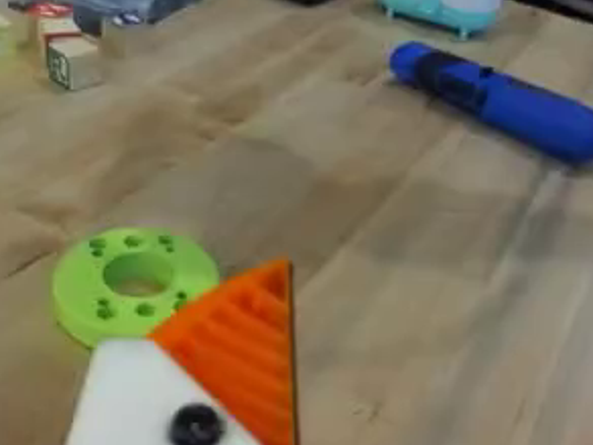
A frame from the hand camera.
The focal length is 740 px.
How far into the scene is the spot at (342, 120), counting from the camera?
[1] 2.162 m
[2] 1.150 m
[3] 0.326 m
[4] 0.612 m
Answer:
4
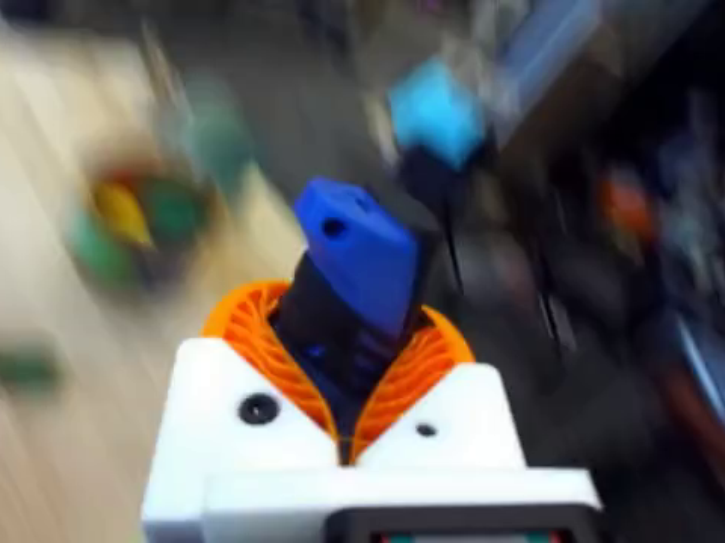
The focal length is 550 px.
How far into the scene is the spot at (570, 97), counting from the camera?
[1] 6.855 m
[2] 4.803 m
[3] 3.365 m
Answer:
3
